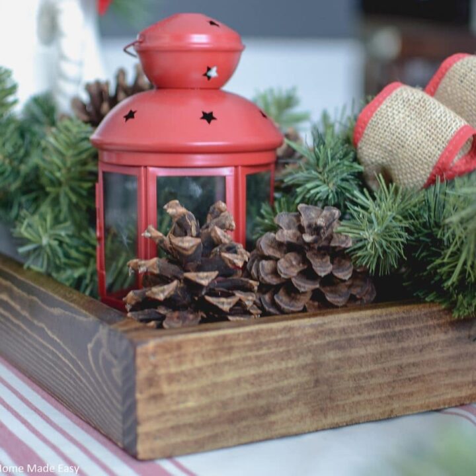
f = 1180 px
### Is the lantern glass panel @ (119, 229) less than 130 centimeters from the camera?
yes

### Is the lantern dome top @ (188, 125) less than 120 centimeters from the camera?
yes

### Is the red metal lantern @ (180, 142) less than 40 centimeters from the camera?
no

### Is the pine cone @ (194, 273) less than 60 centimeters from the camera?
no

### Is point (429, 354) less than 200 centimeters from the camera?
yes

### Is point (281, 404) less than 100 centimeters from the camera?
yes

